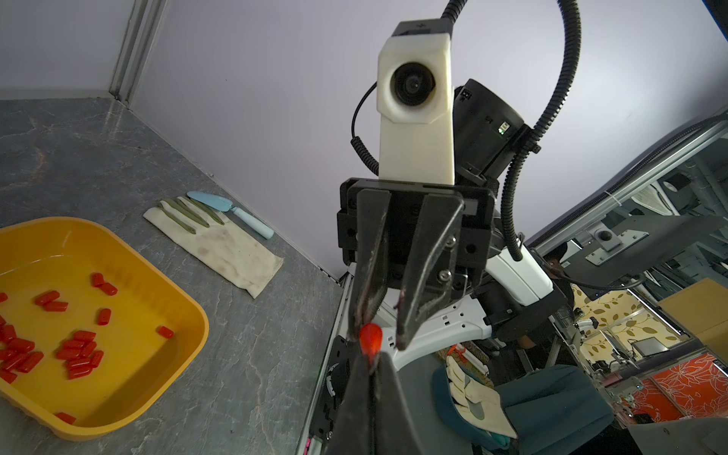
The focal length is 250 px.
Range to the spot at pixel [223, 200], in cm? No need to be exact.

Approximately 59 cm.

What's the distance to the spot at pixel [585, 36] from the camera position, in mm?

Approximately 508 mm.

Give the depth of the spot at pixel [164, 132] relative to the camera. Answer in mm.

Approximately 633 mm.

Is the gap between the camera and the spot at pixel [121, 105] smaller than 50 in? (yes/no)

Yes.

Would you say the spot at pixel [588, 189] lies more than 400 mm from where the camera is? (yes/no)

Yes.

